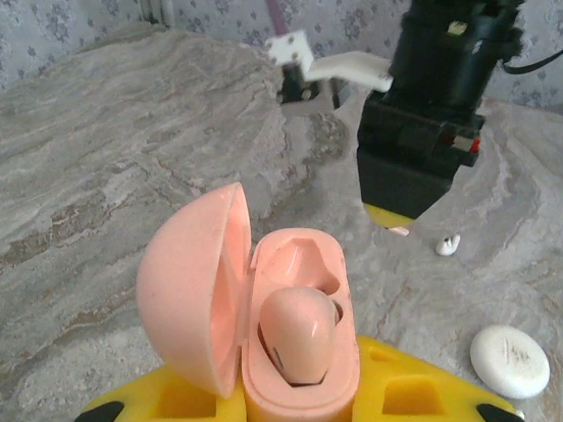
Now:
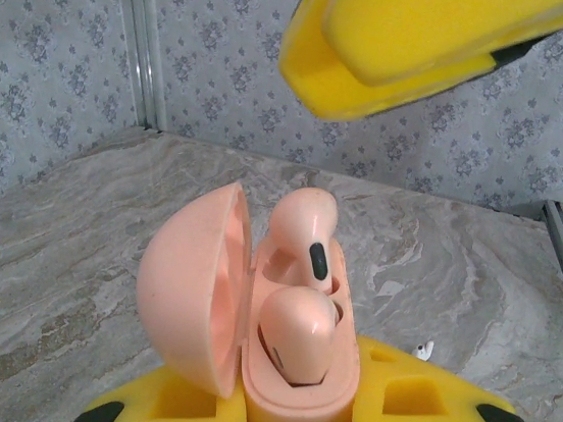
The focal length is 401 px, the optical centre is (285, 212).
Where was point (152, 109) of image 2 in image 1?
[157, 1]
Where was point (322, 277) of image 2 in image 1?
moved
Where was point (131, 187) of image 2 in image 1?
[137, 81]
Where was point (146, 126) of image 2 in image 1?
[152, 21]
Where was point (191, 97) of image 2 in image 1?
out of view
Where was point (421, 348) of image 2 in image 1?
[447, 240]
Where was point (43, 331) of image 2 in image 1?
[53, 220]
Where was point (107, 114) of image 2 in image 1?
[108, 5]
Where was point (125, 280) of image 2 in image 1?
[135, 173]
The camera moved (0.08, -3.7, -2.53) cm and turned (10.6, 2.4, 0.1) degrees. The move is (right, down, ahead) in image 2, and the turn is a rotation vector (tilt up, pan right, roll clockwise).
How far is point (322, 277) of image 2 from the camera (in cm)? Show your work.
Same point in image 1: it moved, so can't triangulate
Estimated depth ≈ 7.4 cm
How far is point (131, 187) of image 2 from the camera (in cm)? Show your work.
Same point in image 1: (137, 81)
Lens distortion: small
Corrected for the turn = (137, 81) rotated by (-10.6, -2.4, -0.1) degrees = (124, 158)
Shift in y = 158 − 187 = -29 px
Pixels from centre = 158 − 212 = -54 px
Depth = (focal length × move down − pixels from centre × move ahead) / shift = (401 × (-3.7) − (-54) × (-2.53)) / (-29) = (-1483.7 − 136.62) / (-29) = -1620.32 / (-29) = 55.9 cm
